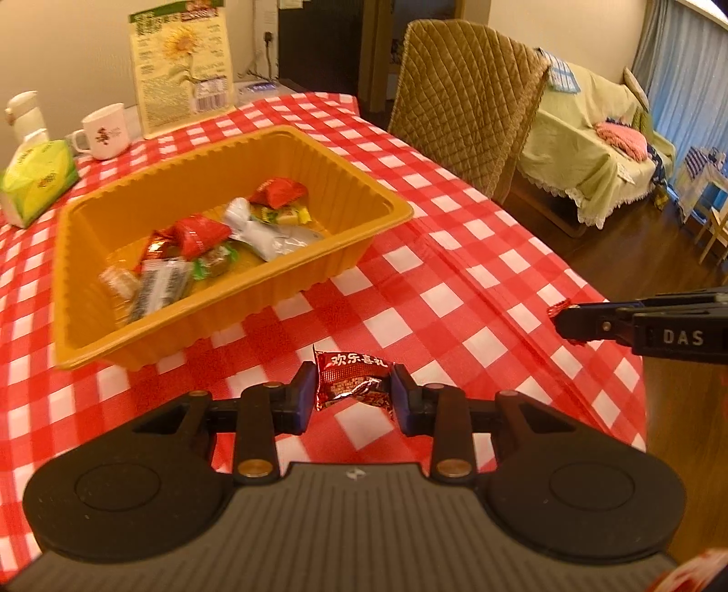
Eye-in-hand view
Between the sunflower-seed bag at (182, 64) and the orange tray at (378, 194), the distance is 52.3 centimeters.
The depth offset of the white mug at (107, 132) relative to the orange tray at (378, 194) is 14.4 centimeters.
Checking the point at (620, 298) against the sunflower-seed bag at (182, 64), the farther from the camera turns out to be the point at (620, 298).
The picture puts the point at (386, 332) at a depth of 25.6 centimeters.
The direct distance between the point at (386, 332) and the white mug at (107, 132) works out to 55.5 centimeters.
